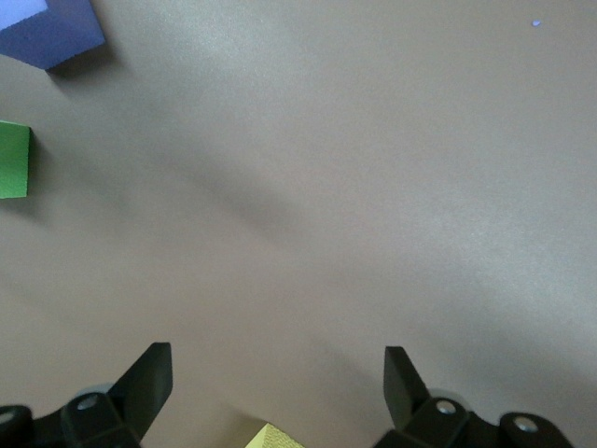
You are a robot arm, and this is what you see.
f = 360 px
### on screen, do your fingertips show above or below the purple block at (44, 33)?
below

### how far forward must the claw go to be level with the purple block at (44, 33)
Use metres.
0.10 metres

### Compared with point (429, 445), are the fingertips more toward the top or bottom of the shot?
top

